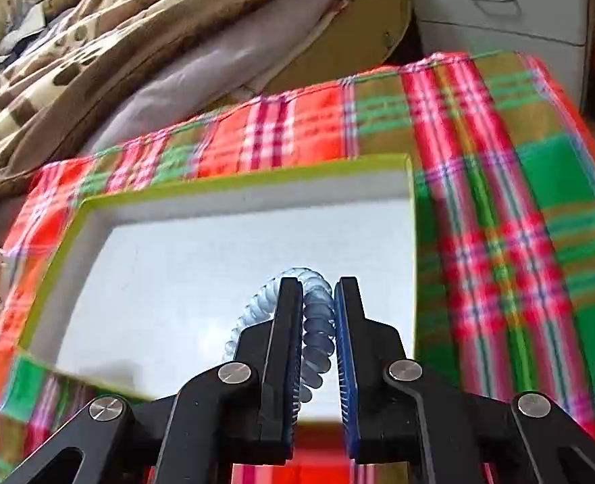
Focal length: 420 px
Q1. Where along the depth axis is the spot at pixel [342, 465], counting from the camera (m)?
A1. 0.183 m

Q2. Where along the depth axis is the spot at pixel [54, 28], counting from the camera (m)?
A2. 1.369 m

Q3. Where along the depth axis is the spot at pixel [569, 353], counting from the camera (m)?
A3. 0.169 m

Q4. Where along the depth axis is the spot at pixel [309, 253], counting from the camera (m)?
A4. 0.260 m

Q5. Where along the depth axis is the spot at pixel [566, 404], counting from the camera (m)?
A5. 0.157 m

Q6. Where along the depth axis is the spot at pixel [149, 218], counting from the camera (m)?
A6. 0.332 m

